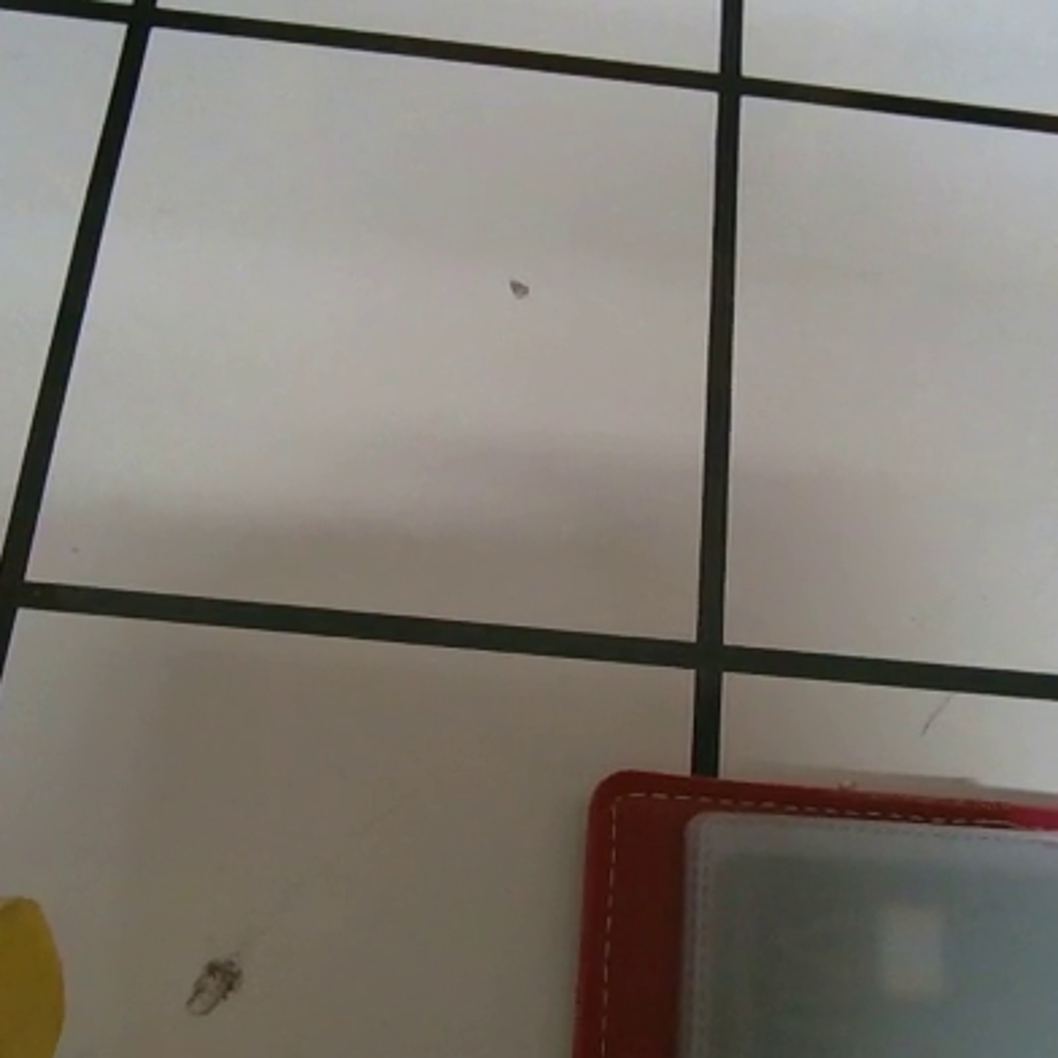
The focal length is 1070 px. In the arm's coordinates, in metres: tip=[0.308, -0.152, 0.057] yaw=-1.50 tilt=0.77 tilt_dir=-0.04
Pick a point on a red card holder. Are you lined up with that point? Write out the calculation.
Red card holder: pixel (641, 811)
Where the gripper would land if lowered straight down: (537, 937)
Offset right in the picture ≈ 0.014 m
Offset up in the picture ≈ 0.017 m
Picture right, in the arm's axes = (cos(yaw), sin(yaw)) = (cos(-1.50), sin(-1.50)) = (0.071, -0.997)
Picture up, in the arm's axes = (-sin(yaw), cos(yaw)) = (0.997, 0.071)
Move = offset right * picture right + offset up * picture up = 0.014 * (0.071, -0.997) + 0.017 * (0.997, 0.071) = (0.018, -0.013) m
New position = tip + move = (0.308, -0.152) + (0.018, -0.013) = (0.326, -0.165) m
Distance to move = sqrt(0.018^2 + (-0.013)^2) = 0.022 m
Lined up (within 0.02 m)? 0.022 >= 0.02, so no
